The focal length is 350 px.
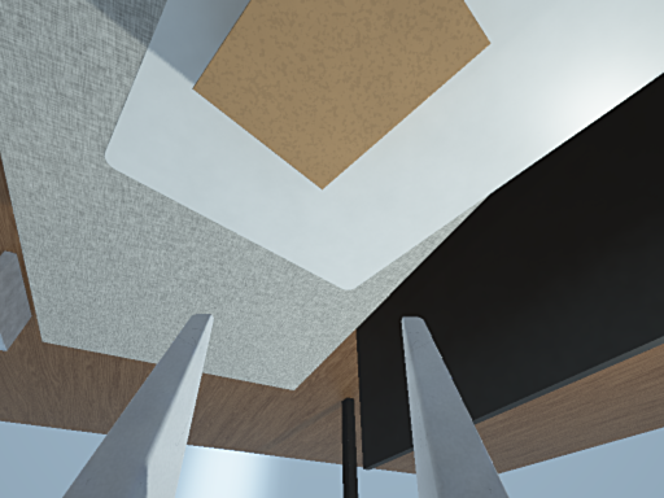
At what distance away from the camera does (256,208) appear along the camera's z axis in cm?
51.5

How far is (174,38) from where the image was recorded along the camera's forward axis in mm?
356

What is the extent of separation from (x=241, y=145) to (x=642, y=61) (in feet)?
1.50

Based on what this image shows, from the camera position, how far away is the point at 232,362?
0.87 metres

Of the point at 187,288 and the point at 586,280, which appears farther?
the point at 187,288

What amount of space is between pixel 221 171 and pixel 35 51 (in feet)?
0.72

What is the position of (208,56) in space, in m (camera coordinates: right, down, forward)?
(-0.131, -0.204, 0.368)

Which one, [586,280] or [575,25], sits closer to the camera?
[575,25]

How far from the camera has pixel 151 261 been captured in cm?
60.0

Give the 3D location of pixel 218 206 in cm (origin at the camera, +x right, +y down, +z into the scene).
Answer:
(-16.8, -6.2, 51.3)

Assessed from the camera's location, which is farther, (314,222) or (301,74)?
(314,222)

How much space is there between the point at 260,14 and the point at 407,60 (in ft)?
0.39

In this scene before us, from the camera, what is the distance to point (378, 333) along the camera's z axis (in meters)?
1.10

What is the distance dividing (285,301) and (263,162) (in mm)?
312

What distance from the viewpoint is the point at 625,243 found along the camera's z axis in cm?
52.0

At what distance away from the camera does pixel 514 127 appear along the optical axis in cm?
42.4

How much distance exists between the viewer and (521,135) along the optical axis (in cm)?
43.1
